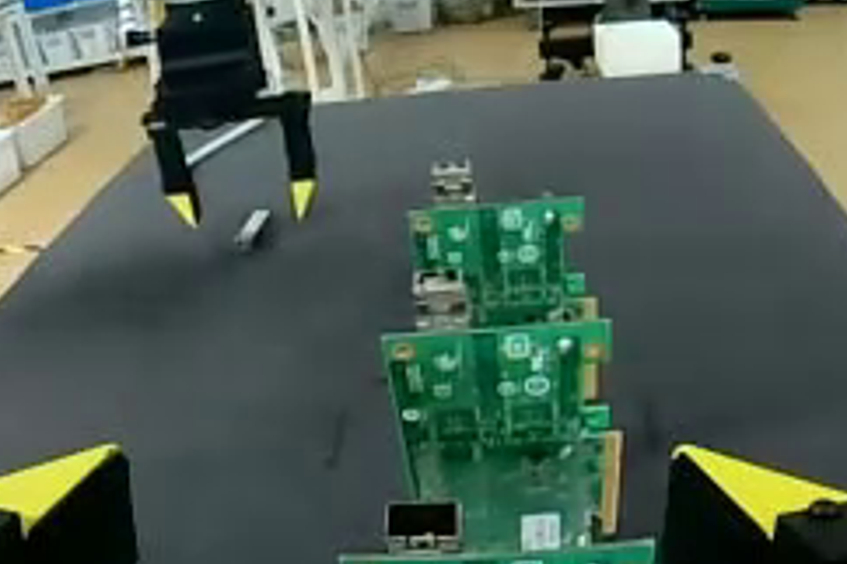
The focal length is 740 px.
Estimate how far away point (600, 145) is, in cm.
65.3
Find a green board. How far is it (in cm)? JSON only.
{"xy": [498, 250], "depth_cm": 27.6}
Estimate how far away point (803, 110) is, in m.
2.438
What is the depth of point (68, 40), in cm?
451.6
